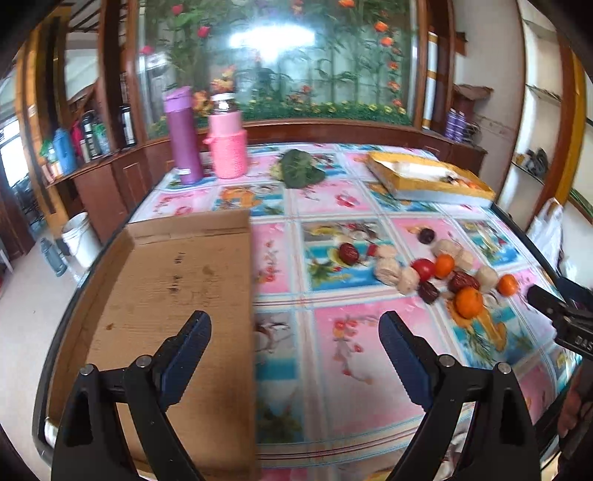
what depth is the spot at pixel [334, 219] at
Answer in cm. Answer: 33.7 cm.
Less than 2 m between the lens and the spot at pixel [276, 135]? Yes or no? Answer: Yes.
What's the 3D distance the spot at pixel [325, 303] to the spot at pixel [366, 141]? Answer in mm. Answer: 1321 mm.
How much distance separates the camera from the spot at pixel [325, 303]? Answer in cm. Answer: 22.6 cm.
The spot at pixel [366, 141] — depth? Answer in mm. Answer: 1251 mm.
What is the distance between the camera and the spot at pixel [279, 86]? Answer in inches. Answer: 42.8 in.
